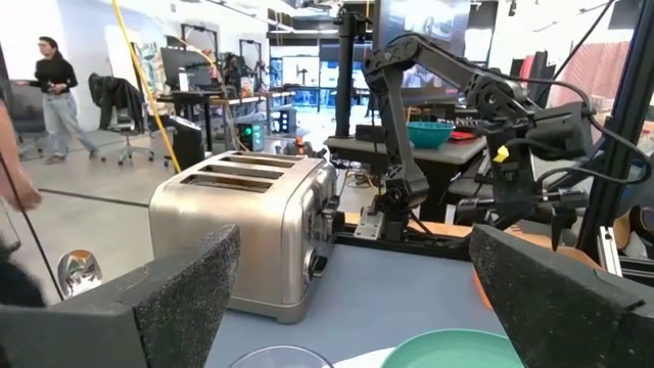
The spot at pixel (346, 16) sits 106cm from the camera.
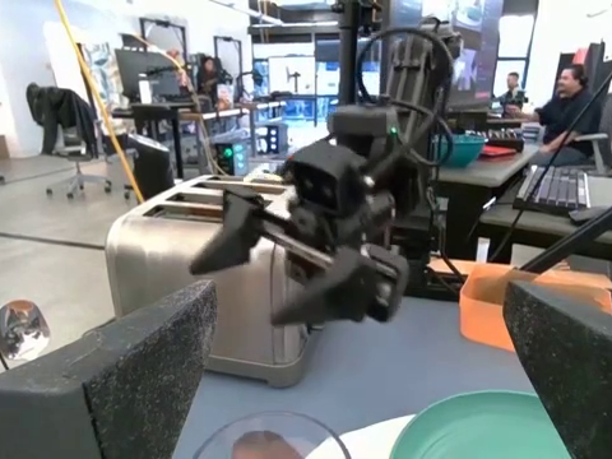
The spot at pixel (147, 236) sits 49cm from the camera.
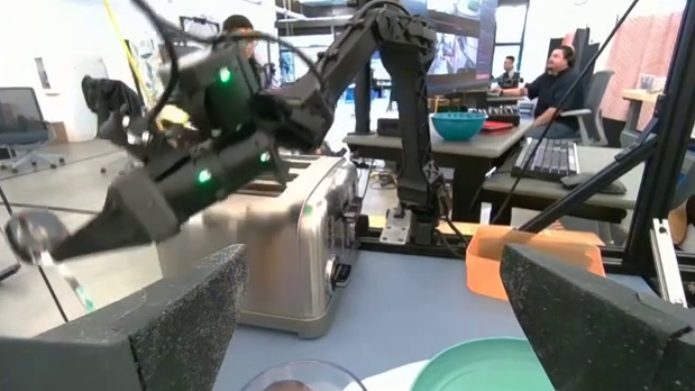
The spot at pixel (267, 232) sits 45cm from the camera.
